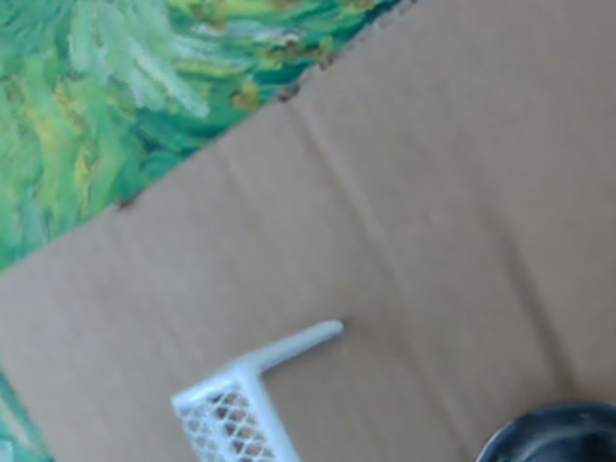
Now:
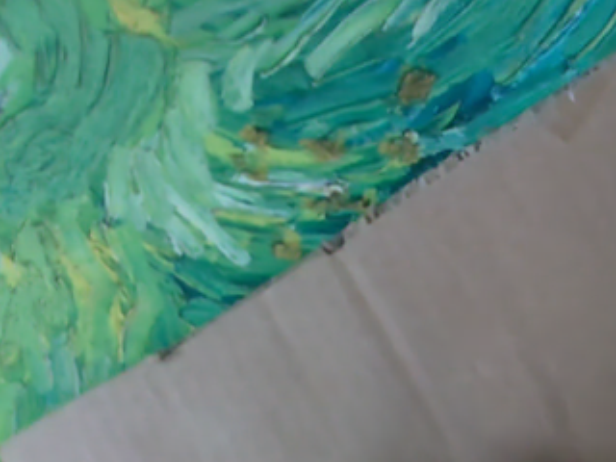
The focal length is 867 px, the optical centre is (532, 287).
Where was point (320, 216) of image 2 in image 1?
[277, 66]
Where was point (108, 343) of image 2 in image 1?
[74, 197]
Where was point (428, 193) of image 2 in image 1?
[382, 38]
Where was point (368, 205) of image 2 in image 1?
[323, 52]
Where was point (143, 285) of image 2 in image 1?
[105, 139]
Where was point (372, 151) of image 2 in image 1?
out of view
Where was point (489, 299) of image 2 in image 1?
[442, 146]
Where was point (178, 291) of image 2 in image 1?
[139, 144]
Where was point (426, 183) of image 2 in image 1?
[380, 28]
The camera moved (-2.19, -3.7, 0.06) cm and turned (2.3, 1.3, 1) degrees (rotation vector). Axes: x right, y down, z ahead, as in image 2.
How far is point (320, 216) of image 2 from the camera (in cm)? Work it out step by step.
Same point in image 1: (277, 66)
Lens distortion: small
Without the rotation = (277, 66) rotated by (-2.3, -1.3, -1) degrees = (254, 106)
Parallax in y = 106 - 216 = -110 px
Pixels from centre = 106 - 287 = -181 px
Depth = (focal length × move down - pixels from centre × move ahead) / parallax = (867 × (-3.7) - (-181) × 0.06) / (-110) = (-3207.9 - (-10.86)) / (-110) = -3197.04 / (-110) = 29.1 cm
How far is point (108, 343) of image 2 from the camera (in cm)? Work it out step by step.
Same point in image 1: (74, 197)
Lens distortion: small
Without the rotation = (74, 197) rotated by (-2.3, -1.3, -1) degrees = (49, 239)
Parallax in y = 239 - 343 = -104 px
Pixels from centre = 239 - 287 = -48 px
Depth = (focal length × move down - pixels from centre × move ahead) / parallax = (867 × (-3.7) - (-48) × 0.06) / (-104) = (-3207.9 - (-2.88)) / (-104) = -3205.02 / (-104) = 30.8 cm
